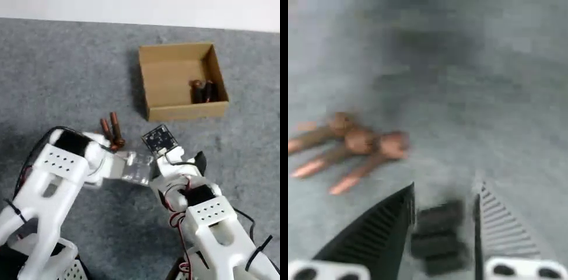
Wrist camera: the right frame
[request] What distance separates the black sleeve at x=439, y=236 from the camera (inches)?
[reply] approx. 7.6 inches
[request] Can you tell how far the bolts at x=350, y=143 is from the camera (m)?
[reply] approx. 0.194 metres
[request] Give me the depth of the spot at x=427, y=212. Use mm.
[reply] approx. 196 millimetres
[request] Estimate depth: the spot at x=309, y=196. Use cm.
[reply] approx. 23.8 centimetres
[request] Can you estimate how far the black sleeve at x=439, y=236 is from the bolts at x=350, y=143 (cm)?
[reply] approx. 9.5 centimetres
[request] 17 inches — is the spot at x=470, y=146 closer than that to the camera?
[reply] yes
